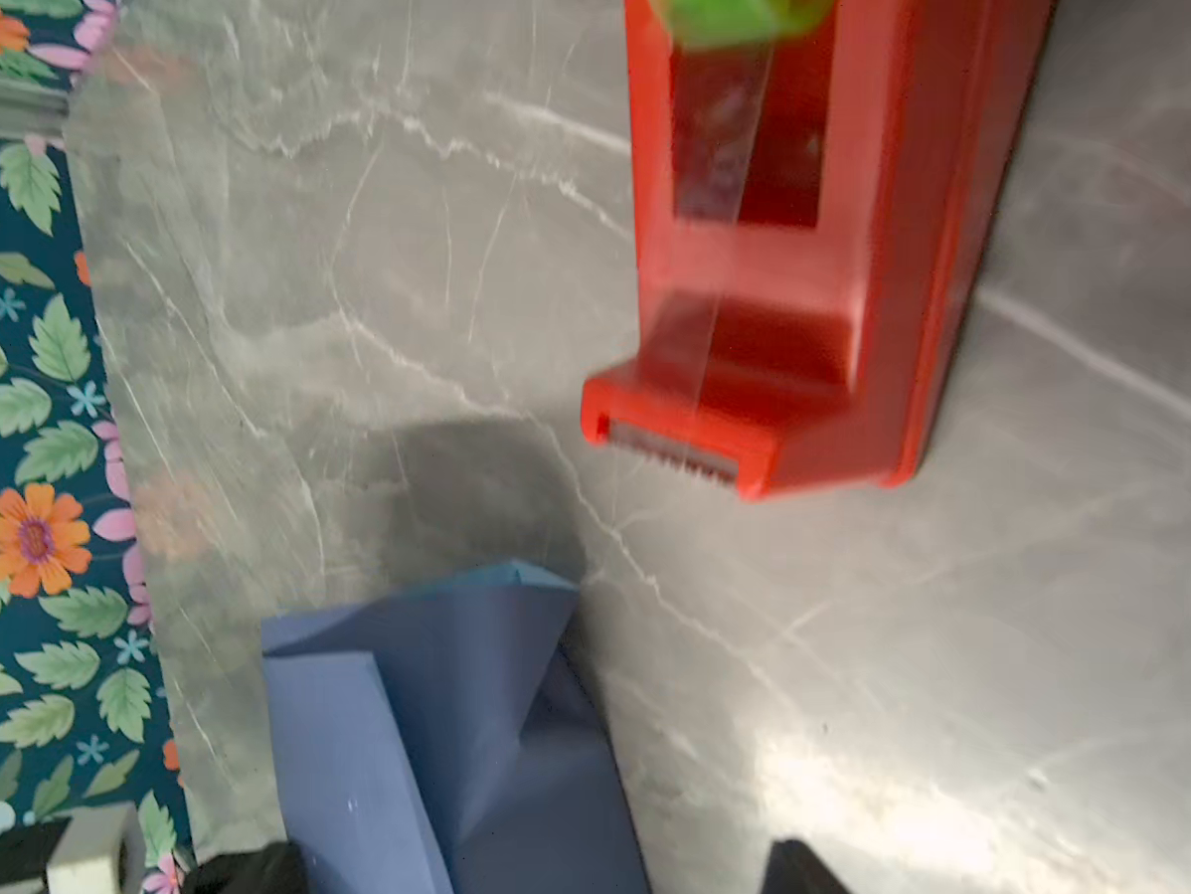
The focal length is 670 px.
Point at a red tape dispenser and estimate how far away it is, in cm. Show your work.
Pixel: (785, 299)
Edge pixels: (634, 183), (991, 215)
Apparent size = √((991 − 634)² + (215 − 183)²) = 358 px
Real size ≈ 6.8 cm
Distance = focal length × real size / apparent size = 670 × 6.8 / 358 = 12.7 cm
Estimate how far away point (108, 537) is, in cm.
71.3
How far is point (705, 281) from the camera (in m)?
0.130
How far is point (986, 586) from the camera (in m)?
0.154
